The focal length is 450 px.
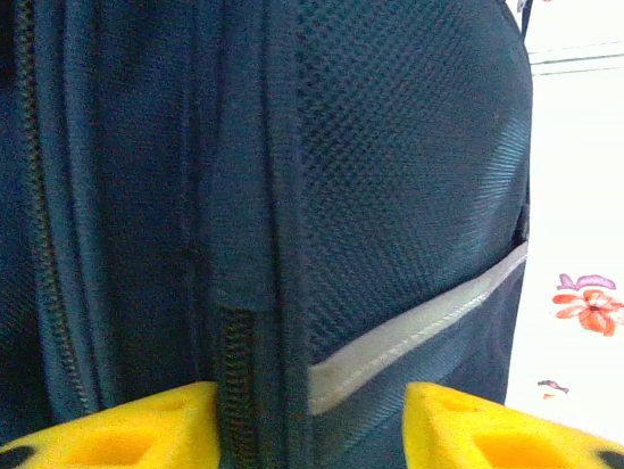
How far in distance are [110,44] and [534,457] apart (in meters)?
0.10

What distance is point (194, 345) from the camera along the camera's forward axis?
93mm

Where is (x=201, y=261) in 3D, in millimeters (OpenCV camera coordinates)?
(-21, 5, 86)

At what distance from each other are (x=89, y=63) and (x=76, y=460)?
6.2 cm

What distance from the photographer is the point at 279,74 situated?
7.1 centimetres

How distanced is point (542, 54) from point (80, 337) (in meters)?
0.78

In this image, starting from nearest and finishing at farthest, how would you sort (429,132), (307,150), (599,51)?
(307,150) < (429,132) < (599,51)

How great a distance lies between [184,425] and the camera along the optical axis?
7.1 cm

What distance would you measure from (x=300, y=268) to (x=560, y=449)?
4.7 cm

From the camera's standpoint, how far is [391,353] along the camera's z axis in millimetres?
99

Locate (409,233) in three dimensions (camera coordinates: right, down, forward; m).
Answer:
(0.022, 0.000, 0.100)

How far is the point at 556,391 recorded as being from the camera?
0.65 meters

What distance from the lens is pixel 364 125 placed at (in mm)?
84

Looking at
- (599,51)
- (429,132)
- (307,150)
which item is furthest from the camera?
(599,51)

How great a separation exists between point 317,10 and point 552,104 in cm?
74.9

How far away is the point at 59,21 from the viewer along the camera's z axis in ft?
0.23

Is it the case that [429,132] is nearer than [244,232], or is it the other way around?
[244,232]

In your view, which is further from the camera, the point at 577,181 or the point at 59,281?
the point at 577,181

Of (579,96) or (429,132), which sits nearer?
(429,132)

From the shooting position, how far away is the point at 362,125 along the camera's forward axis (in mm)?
83

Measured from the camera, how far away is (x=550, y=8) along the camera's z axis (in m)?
0.57

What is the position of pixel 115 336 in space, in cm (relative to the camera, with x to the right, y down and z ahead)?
(-3.8, 2.0, 8.5)

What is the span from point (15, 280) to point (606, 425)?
748 millimetres
